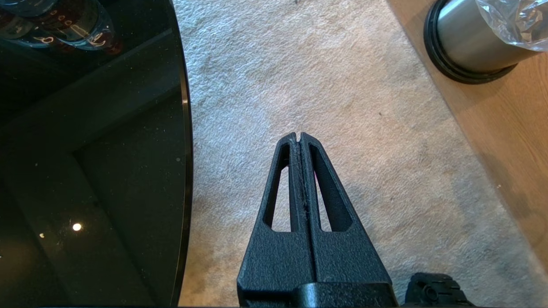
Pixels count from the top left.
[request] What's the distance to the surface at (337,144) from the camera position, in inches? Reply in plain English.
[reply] The camera is separated from the surface at (337,144) by 25.4 inches.
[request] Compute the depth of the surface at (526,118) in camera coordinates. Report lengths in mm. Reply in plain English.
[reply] The surface at (526,118) appears at a camera distance of 656 millimetres.
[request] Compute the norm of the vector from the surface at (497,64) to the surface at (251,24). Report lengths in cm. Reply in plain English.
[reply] distance from the surface at (497,64) to the surface at (251,24) is roughly 52.1 centimetres
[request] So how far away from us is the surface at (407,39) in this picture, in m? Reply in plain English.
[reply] In camera coordinates, the surface at (407,39) has a depth of 0.658 metres.
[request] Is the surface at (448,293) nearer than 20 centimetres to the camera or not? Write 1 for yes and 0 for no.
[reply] 0
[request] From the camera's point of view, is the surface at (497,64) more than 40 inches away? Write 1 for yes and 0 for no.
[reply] 0
